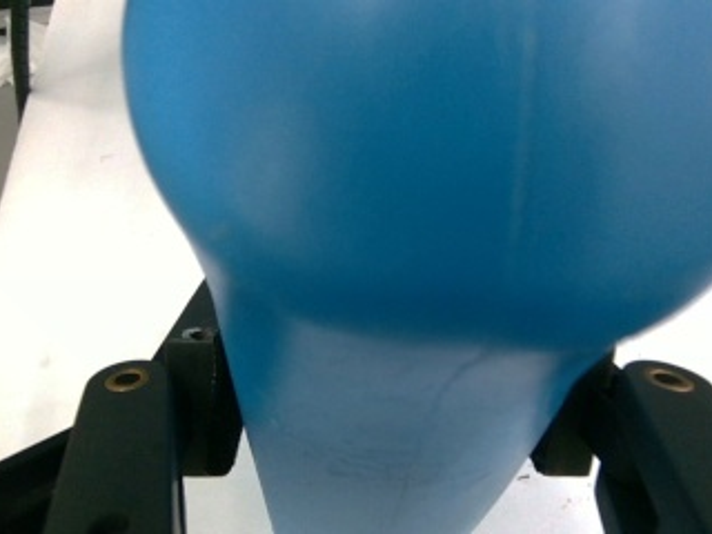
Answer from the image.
Estimate how far from the lens the spot at (32, 466) is. Answer: 6.0 centimeters
Of the two, the spot at (67, 167) and the spot at (317, 468), which one is farther back? Answer: the spot at (67, 167)
Can you tell how far the spot at (604, 417) is from the camera? Answer: 7.6 centimeters
Going by depth from the camera, is the spot at (83, 190) the nearer one relative to the spot at (401, 194)? Answer: no
Is the spot at (334, 216) less than 3 centimeters away from where the picture was taken? Answer: no
